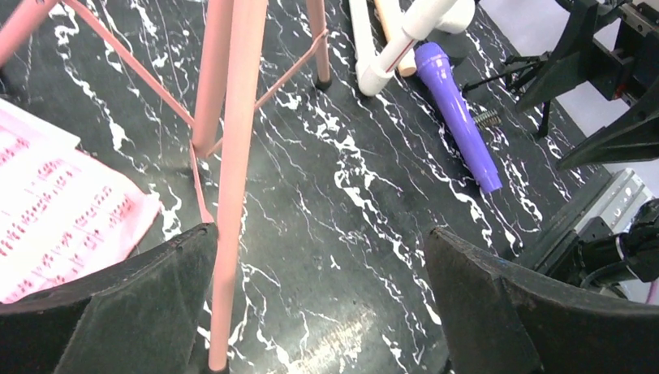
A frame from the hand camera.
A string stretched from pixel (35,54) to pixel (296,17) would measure 305 millimetres.
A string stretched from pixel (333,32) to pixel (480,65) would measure 288 millimetres.
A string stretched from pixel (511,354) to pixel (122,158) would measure 343 millimetres.
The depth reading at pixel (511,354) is 81 millimetres.
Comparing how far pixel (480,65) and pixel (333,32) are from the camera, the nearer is pixel (333,32).
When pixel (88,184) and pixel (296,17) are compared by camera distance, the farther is pixel (296,17).
